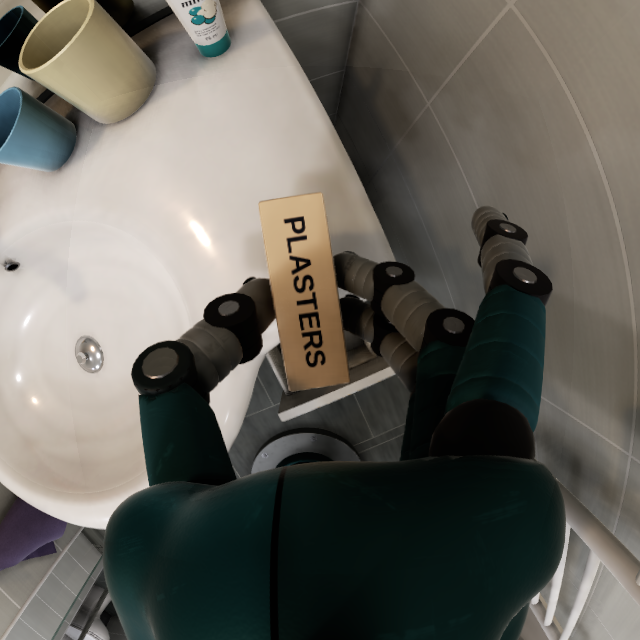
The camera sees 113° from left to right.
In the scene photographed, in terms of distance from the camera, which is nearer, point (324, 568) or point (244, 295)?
point (324, 568)

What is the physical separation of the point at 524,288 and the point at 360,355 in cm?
49.3

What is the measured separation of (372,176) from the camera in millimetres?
692

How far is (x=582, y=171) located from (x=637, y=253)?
0.07 m

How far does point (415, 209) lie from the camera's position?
21.47 inches

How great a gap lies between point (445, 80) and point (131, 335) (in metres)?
0.50

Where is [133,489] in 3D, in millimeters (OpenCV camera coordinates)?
(-214, 195, 294)

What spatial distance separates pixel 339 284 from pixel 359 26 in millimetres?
472

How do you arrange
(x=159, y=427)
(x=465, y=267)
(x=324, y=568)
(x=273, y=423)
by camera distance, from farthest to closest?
1. (x=273, y=423)
2. (x=465, y=267)
3. (x=159, y=427)
4. (x=324, y=568)

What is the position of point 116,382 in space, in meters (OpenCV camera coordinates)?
(-0.298, 0.091, 0.403)

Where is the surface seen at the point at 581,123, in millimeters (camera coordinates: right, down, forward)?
(182, -137, 143)

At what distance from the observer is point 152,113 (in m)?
0.23

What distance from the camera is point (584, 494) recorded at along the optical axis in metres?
0.28

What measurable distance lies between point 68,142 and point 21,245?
0.494ft

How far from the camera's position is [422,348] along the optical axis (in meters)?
0.10

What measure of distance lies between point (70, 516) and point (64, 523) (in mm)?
271

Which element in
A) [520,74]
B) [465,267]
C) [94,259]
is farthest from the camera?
[465,267]

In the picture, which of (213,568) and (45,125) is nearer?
(213,568)

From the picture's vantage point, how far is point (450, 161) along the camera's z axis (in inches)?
13.80

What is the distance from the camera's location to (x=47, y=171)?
0.22 m

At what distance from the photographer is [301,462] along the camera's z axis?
1.16m

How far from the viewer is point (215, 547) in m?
0.03

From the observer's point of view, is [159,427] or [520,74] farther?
[520,74]
